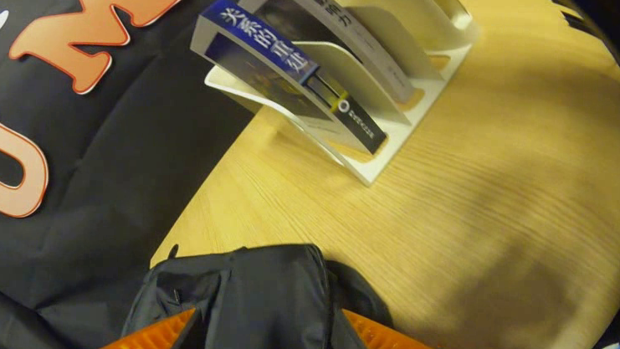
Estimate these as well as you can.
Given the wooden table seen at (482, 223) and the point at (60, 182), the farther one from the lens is the point at (60, 182).
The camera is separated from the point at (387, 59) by 30.0 cm.
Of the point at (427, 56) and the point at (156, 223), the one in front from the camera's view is the point at (427, 56).
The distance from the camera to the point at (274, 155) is 48.3 cm.
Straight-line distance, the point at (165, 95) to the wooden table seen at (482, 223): 67.7 cm.
